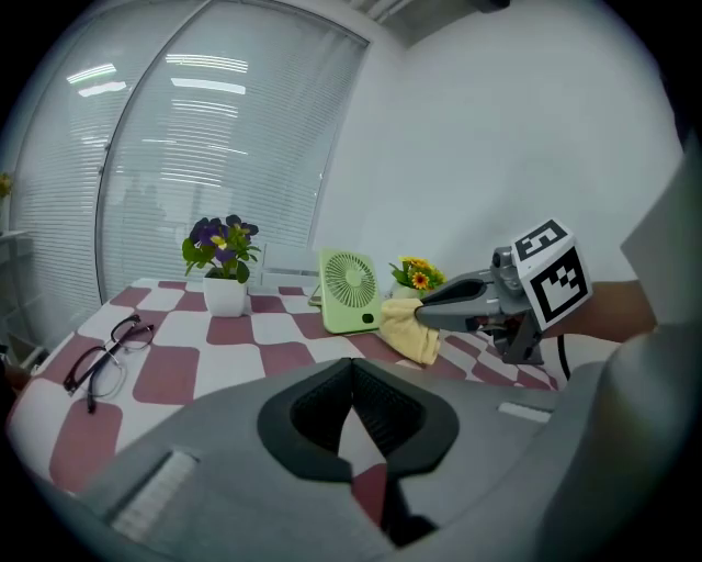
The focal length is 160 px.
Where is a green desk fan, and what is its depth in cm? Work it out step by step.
Pixel: (347, 273)
Opposite edges: (347, 251), (352, 330)
Span in the image = sqrt((352 - 347)^2 + (330 - 251)^2) = 79 px
Real span ≈ 15.4 cm
Distance = focal length * real span / span in the image = 160 * 15.4 / 79 = 31.2 cm
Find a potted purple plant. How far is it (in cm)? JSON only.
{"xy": [213, 240], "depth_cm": 18.4}
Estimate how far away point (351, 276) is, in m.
0.32
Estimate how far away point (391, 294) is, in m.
0.48
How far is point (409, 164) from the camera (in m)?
0.63
